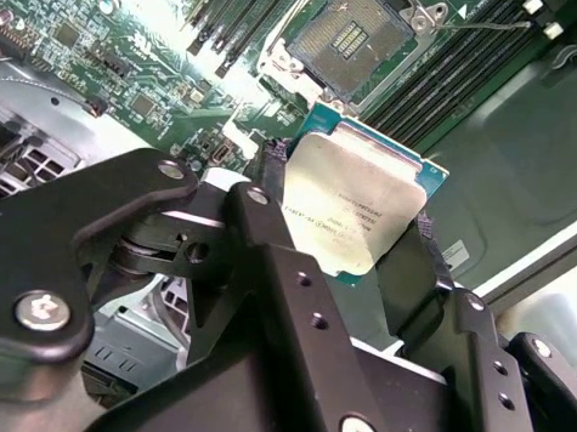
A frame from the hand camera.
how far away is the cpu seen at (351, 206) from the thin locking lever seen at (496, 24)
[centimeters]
20.0

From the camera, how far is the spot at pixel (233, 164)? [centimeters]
34.4

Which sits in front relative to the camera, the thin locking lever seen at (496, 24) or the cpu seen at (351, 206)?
cpu

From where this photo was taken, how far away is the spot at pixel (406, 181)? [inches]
5.7

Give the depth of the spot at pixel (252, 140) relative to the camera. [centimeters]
33.4

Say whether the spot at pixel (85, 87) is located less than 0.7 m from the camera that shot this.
yes

